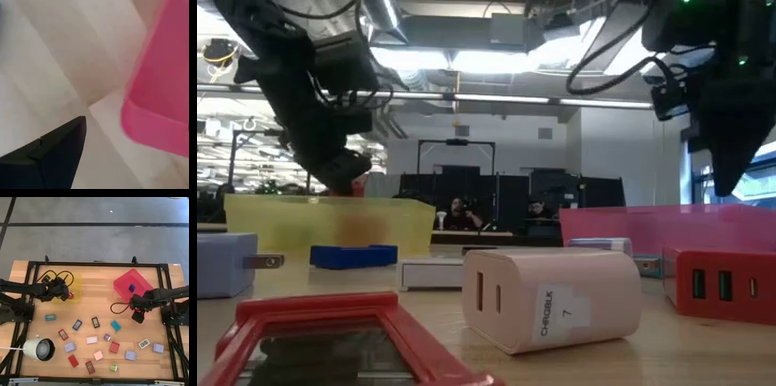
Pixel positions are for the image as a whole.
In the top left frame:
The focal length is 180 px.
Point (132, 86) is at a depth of 7.0 inches.
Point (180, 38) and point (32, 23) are 5.7 inches apart.
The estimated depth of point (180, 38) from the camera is 6.5 inches.
